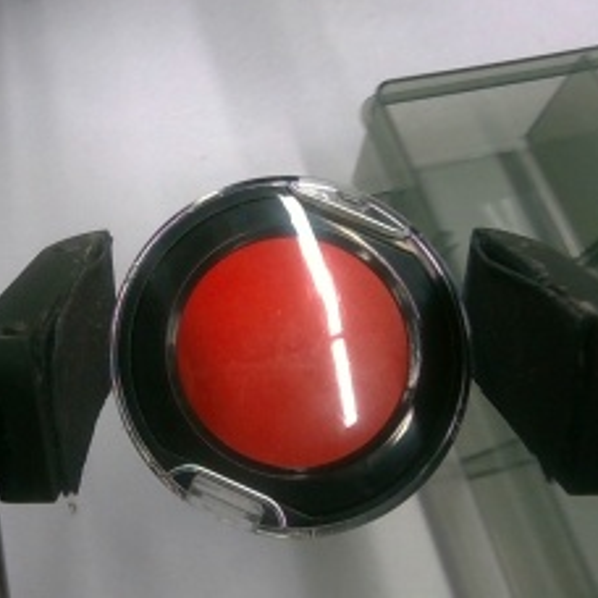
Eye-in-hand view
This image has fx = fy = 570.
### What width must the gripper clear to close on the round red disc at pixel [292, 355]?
Approx. 3.5 cm.

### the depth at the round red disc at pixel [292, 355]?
Approx. 8.6 cm.

